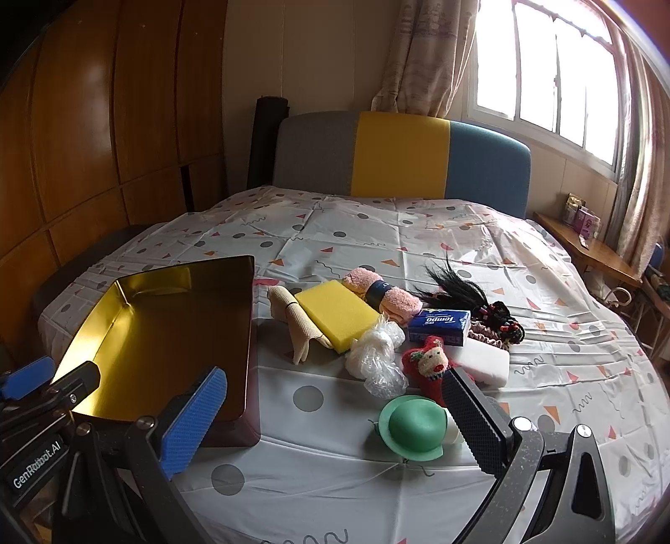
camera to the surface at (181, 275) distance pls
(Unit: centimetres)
about 37.7 cm
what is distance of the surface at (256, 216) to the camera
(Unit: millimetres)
about 671 mm
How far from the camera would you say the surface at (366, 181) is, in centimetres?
about 97.5 cm
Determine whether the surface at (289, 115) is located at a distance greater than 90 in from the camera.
no
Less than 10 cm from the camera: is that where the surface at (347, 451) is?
no
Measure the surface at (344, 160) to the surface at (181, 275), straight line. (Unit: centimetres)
about 84.2 cm
